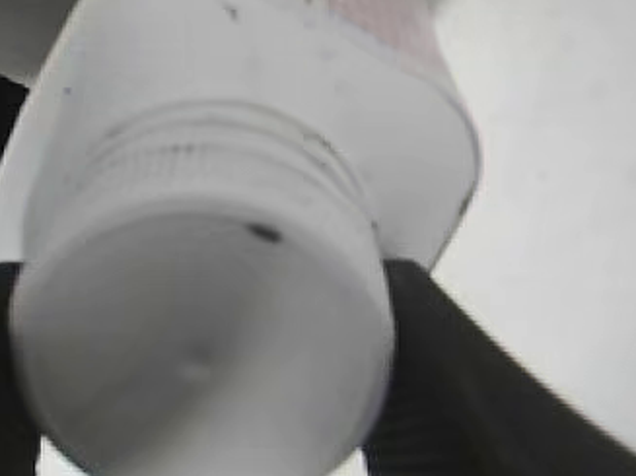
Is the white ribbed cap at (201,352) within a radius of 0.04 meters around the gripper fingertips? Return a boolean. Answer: true
